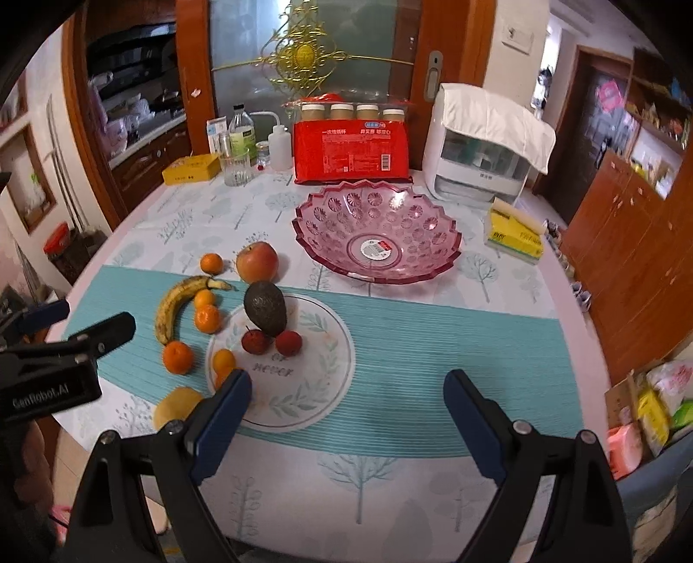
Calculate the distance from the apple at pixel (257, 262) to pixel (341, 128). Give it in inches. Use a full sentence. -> A string stretched from the apple at pixel (257, 262) to pixel (341, 128) would measure 15.3 inches.
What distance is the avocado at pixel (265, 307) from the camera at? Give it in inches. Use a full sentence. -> In this image, the depth of the avocado at pixel (265, 307) is roughly 13.0 inches.
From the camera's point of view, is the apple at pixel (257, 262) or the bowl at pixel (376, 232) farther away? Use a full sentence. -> Comparing the bowl at pixel (376, 232) with the apple at pixel (257, 262), the object at greater depth is the bowl.
